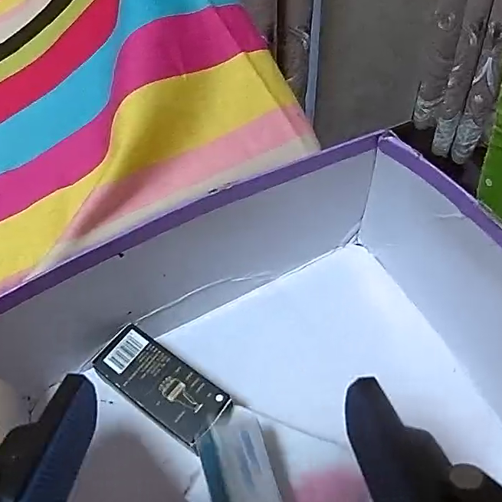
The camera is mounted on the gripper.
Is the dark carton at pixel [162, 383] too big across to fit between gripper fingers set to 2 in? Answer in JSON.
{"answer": false}
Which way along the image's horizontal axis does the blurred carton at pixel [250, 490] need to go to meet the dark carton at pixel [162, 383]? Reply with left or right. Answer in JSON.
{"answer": "left"}
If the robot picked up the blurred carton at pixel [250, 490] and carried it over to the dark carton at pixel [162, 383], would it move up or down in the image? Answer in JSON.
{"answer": "up"}
